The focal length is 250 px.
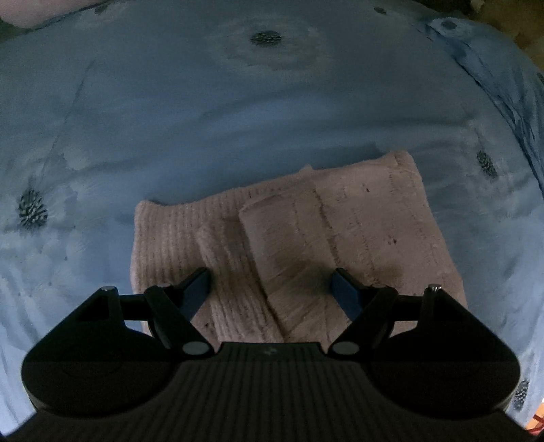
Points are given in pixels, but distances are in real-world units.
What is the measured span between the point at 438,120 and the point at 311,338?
1.114ft

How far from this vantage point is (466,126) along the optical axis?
0.30 meters

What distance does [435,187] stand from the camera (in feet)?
0.82

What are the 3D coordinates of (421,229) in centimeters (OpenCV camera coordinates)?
(11.6, 0.9, 17.3)

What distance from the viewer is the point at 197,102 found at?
0.24 m

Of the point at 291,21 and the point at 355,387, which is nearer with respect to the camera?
the point at 355,387

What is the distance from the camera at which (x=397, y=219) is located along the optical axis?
6.73 inches

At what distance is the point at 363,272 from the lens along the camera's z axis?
15.3 cm

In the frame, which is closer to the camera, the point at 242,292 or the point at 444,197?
the point at 242,292

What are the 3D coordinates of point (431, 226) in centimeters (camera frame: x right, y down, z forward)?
(12.9, 0.6, 17.7)

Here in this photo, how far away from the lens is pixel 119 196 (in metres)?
0.20

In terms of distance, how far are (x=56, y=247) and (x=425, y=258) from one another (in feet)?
1.03

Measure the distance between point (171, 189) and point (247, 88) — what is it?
138mm

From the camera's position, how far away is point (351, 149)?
0.25 meters

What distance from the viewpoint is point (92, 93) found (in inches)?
8.95

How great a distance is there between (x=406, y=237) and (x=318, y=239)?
0.07 m

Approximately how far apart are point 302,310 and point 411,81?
1.224 ft

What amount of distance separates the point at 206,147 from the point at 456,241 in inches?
11.14

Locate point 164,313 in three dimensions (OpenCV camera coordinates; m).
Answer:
(-0.037, 0.033, 0.080)

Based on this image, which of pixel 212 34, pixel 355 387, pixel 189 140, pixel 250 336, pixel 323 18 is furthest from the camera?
pixel 323 18

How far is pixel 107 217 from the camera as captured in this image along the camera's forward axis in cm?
19.5

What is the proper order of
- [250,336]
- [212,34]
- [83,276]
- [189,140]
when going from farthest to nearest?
[212,34]
[189,140]
[83,276]
[250,336]

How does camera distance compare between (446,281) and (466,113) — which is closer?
(446,281)
